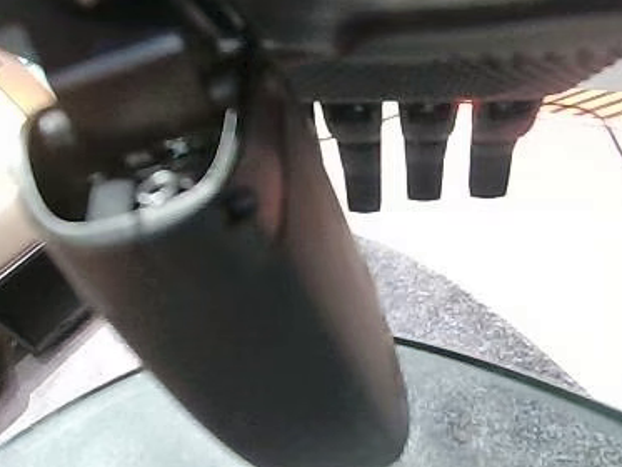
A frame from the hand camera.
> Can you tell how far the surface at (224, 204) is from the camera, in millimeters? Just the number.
59
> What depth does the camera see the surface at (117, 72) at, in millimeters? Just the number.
55
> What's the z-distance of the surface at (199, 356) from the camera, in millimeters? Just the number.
69
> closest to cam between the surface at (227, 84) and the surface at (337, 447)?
surface at (227, 84)
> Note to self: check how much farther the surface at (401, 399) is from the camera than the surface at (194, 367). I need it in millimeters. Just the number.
32
